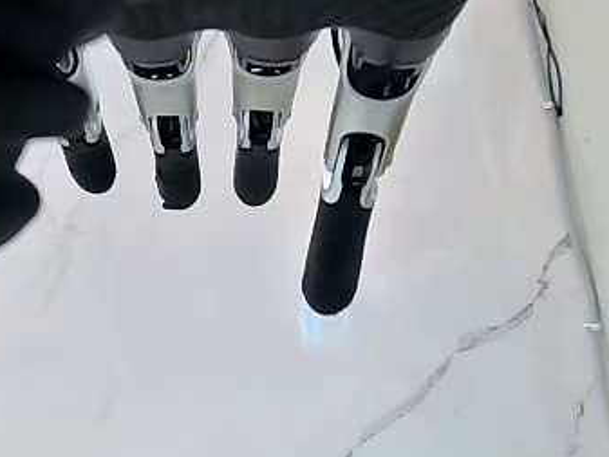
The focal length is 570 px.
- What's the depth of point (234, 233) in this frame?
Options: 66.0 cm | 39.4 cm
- 66.0 cm
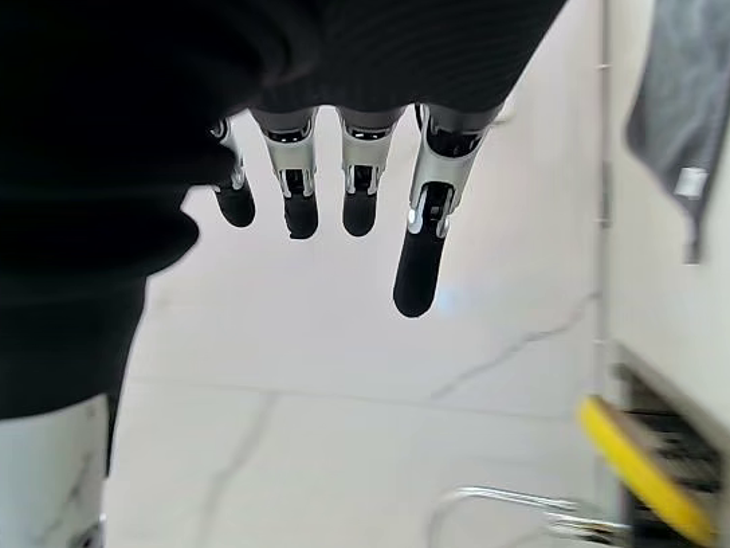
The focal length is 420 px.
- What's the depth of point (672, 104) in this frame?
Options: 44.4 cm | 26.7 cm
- 44.4 cm
